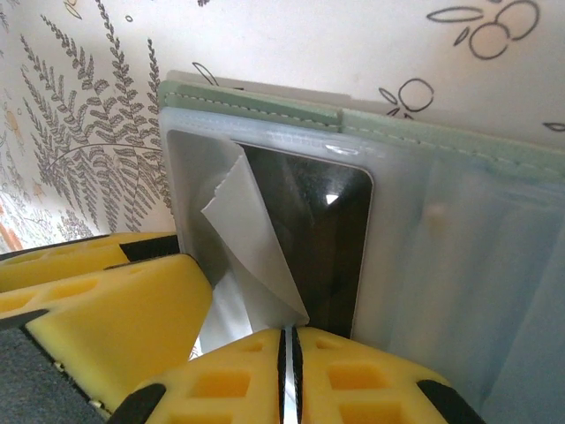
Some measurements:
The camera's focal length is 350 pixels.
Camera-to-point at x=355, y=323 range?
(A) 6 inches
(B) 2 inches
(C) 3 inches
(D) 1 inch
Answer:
C
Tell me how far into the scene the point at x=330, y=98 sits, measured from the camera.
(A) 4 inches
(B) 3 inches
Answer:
B
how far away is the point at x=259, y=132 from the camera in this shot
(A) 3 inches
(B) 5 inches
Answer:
A
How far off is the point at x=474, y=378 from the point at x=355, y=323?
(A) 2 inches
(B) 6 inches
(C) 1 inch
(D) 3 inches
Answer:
C
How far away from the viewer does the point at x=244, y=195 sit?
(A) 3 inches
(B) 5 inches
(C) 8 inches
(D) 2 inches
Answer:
A
